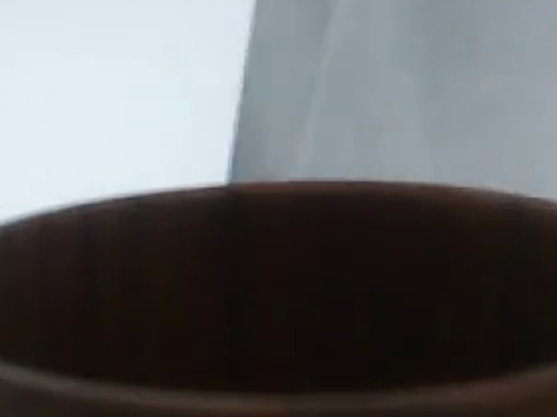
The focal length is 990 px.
How far would I have to move to get from point (x=348, y=53) to point (x=13, y=93) in a straight line? [cm]
Answer:
25.4 cm
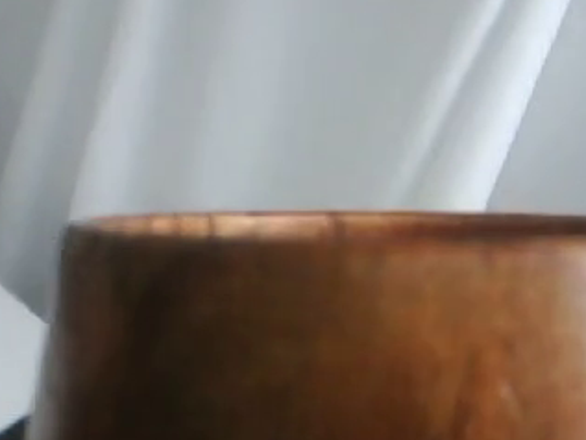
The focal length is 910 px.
How far would I have to move to get from point (x=483, y=193) to point (x=117, y=431) in a straight line? [cm]
Answer:
62.1 cm
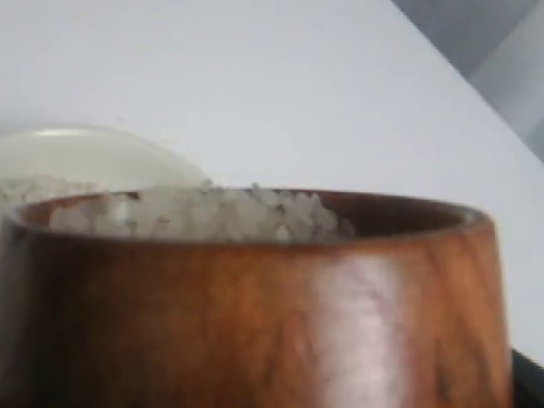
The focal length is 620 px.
How far would I have to move to get from point (x=334, y=68) to the wooden cup seen at (x=249, y=369) in a straight line? [cm]
Answer:
41.7 cm
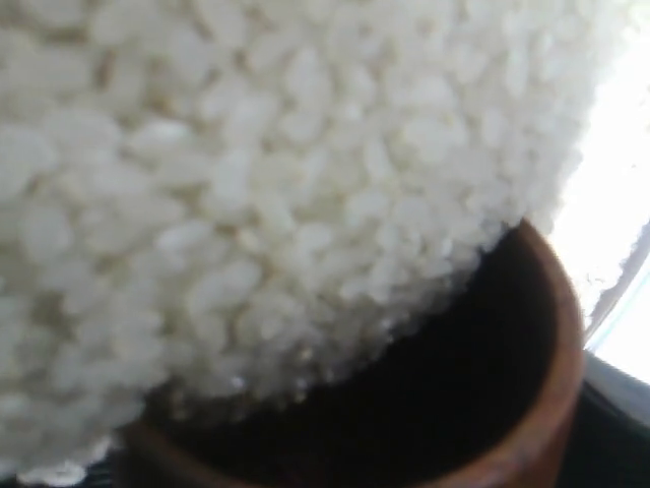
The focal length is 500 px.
How far would I have to move to get from point (x=610, y=414) to point (x=587, y=432) in a straight line? [cm]
Answer:
0.7 cm
